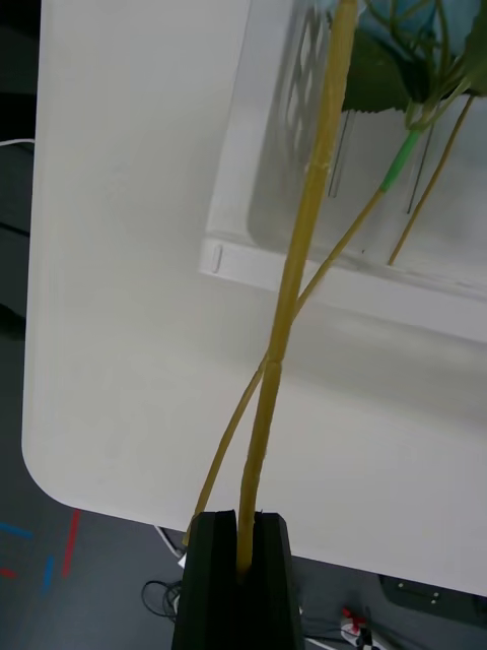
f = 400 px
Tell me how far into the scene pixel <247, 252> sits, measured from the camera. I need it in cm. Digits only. 15.9
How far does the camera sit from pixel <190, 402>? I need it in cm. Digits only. 30.0
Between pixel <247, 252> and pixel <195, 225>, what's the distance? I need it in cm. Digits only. 13.2
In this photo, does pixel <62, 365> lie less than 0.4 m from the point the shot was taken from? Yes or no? yes
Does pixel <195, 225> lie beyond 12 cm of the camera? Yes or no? yes
